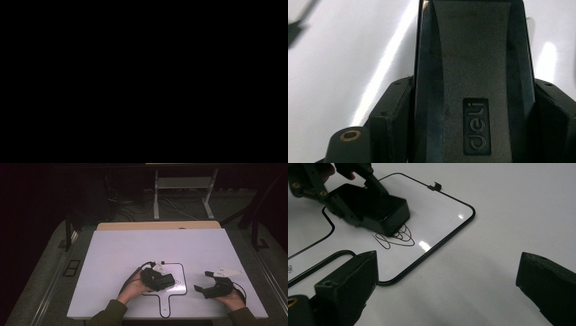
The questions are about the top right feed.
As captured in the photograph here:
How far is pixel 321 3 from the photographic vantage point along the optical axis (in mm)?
146

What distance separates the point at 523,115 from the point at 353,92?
3.43 inches

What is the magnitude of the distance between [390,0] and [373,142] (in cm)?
10.5

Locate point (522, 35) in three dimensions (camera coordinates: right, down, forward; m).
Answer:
(0.037, -0.018, 0.088)

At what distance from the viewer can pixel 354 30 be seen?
0.137 m

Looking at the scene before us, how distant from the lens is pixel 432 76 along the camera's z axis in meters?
0.083

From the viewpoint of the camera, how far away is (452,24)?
0.091 metres

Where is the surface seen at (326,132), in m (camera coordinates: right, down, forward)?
(-0.052, 0.025, 0.117)

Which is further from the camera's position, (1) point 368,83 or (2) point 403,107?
(1) point 368,83

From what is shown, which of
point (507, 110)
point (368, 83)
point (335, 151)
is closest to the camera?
point (335, 151)

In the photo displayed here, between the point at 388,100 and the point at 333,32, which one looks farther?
the point at 333,32

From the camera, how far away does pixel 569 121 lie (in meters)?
0.060

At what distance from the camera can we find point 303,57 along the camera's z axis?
5.21 inches

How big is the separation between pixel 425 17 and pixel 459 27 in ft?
0.048

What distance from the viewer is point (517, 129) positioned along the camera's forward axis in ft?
0.245

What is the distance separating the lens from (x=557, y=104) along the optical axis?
0.222ft

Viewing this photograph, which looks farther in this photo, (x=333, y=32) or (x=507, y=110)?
(x=333, y=32)

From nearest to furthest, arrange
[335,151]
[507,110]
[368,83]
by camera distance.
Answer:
1. [335,151]
2. [507,110]
3. [368,83]

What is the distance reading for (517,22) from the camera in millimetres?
90

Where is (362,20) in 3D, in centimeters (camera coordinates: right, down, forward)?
(-4.2, -3.7, 14.0)

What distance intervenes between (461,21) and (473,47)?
0.50 inches

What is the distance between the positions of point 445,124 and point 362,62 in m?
0.073

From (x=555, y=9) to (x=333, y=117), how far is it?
0.145 meters
